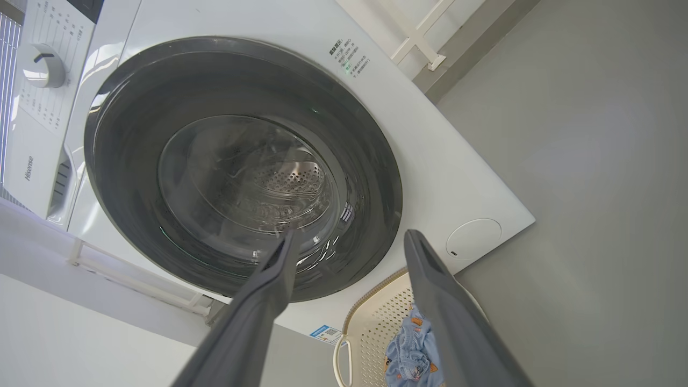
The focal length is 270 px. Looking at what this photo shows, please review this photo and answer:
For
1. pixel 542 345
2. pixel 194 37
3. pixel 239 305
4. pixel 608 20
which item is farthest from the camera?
pixel 608 20

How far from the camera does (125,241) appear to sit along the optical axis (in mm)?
460

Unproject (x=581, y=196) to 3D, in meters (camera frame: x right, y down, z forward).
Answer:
(0.428, 0.009, 0.462)

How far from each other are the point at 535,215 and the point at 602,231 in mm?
109

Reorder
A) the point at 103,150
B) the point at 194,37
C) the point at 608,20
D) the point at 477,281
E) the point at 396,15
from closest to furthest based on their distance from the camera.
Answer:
the point at 194,37, the point at 103,150, the point at 477,281, the point at 608,20, the point at 396,15

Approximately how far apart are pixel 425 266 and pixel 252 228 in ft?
1.57

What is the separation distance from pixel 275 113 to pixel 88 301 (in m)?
1.68

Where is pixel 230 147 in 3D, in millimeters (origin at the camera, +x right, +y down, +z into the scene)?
(-174, -69, 416)

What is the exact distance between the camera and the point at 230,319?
6.4cm

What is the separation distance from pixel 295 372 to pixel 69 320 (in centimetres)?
127.9

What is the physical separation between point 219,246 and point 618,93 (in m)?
0.84

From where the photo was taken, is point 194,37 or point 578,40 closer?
point 194,37

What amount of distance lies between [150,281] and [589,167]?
204.0cm

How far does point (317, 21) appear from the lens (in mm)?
297

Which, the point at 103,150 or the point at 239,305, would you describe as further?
the point at 103,150

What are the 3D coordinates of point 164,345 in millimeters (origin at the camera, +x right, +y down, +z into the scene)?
(-937, 818, 1378)

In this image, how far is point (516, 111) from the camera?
0.71 meters

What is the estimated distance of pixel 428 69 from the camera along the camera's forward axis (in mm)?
1130

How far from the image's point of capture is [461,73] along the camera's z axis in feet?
3.35

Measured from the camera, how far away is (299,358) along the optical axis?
32.58 inches

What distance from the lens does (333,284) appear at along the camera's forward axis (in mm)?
493

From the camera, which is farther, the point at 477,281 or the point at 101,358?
the point at 101,358

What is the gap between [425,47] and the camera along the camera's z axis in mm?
1064
